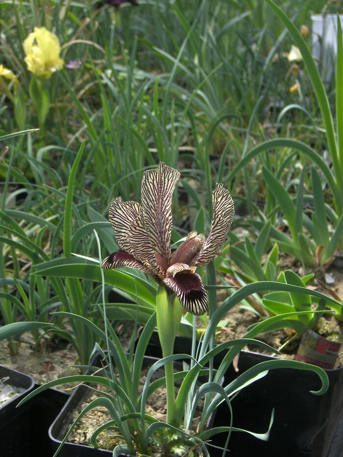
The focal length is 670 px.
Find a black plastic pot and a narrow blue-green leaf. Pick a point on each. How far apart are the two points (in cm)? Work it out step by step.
Black plastic pot: pixel (68, 415), depth ≈ 38.7 cm
Narrow blue-green leaf: pixel (70, 205), depth ≈ 39.7 cm
Difference across the image ≈ 12.2 cm
Depth difference = 39.7 − 38.7 = 1.0 cm
Distance = √(difference across the image² + depth difference²) = √(12.2² + 1.0²) = 12.2 cm
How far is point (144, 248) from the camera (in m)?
0.332
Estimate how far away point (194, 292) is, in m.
0.312
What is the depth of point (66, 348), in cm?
49.3
